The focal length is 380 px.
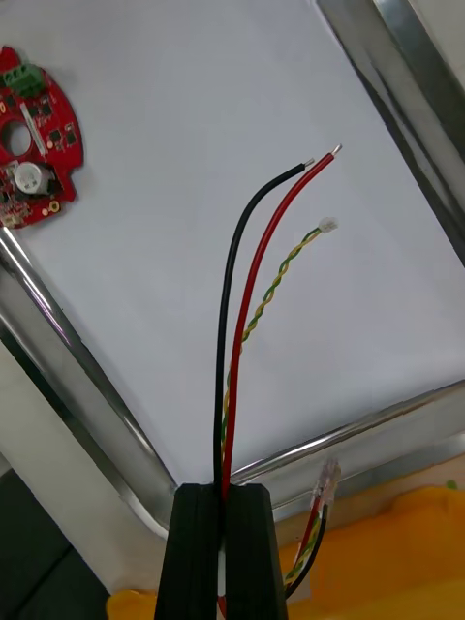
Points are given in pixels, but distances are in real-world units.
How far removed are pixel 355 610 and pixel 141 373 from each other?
0.17m

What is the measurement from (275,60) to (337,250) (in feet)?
0.31

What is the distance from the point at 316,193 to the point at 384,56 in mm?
62

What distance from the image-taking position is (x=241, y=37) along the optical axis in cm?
18.0

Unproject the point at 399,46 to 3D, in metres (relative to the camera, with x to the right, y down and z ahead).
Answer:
(0.070, -0.106, 0.152)

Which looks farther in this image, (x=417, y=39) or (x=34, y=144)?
(x=34, y=144)

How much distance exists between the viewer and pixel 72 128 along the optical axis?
8.23 inches

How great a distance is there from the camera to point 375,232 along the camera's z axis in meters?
0.19

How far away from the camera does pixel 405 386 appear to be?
0.21 metres

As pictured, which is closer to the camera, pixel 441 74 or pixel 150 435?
pixel 441 74

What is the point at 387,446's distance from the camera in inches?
7.87

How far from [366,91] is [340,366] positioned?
138 millimetres

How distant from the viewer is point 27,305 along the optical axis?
235mm

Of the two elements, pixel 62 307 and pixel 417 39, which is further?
pixel 62 307

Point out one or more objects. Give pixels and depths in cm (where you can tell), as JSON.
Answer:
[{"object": "cables", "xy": [245, 293]}, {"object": "tray", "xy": [388, 419], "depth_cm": 21.1}]

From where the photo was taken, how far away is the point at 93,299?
238mm

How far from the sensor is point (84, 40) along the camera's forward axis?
0.20m

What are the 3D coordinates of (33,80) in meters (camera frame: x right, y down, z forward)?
(-0.099, -0.119, 0.196)
